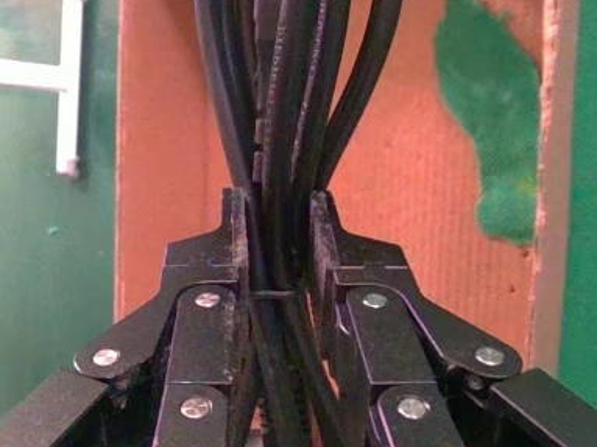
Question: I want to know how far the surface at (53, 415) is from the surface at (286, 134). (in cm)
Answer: It's about 7.6 centimeters.

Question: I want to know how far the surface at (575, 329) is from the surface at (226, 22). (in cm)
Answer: It's about 16.0 centimeters.

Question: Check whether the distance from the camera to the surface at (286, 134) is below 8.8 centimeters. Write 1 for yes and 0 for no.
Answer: 0

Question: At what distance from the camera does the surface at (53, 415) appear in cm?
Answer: 9.2 centimeters from the camera.

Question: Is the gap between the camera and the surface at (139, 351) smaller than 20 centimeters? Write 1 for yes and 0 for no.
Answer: 1

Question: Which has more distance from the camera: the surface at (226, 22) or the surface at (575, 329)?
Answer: The surface at (575, 329) lies farther out.

